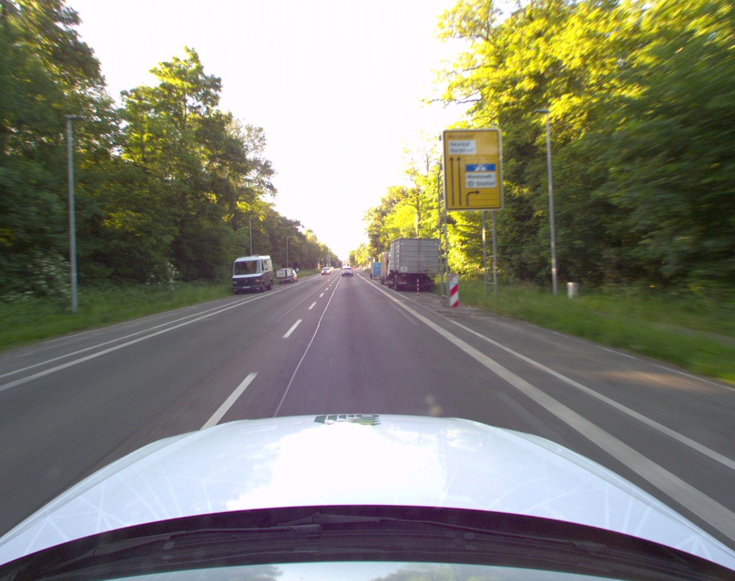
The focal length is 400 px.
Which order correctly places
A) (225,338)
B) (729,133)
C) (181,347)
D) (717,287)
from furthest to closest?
1. (717,287)
2. (729,133)
3. (225,338)
4. (181,347)

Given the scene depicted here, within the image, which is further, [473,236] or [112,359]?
[473,236]

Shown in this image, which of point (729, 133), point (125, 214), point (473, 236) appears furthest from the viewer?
point (473, 236)

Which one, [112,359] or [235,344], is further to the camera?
[235,344]

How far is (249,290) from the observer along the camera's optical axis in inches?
1086

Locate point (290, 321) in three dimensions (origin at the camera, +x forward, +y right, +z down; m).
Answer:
(11.15, -2.21, 0.85)

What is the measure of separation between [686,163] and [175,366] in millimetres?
14379

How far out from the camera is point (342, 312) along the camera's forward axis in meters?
13.1

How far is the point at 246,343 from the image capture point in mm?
8129

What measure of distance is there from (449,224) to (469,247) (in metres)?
3.41

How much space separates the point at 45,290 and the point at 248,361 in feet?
50.7

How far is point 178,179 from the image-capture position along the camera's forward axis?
87.0 ft

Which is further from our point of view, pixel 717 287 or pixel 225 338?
pixel 717 287

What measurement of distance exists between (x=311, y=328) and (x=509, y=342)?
14.8ft

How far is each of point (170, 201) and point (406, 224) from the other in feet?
144

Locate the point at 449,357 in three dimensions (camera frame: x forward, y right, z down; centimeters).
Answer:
(672, 132, 107)

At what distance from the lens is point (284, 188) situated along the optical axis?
56.7 m

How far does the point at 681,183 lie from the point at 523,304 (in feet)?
16.1

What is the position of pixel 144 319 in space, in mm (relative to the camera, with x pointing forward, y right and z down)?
(13695, -7988, 1023)

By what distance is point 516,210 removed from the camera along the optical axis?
77.7ft

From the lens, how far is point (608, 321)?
9.11 m

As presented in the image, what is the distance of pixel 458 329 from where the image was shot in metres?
9.64

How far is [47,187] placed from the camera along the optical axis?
16733 millimetres
